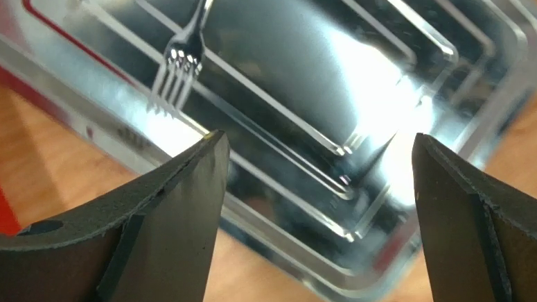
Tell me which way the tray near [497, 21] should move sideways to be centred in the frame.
left

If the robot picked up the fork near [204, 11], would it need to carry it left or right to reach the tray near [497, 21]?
right

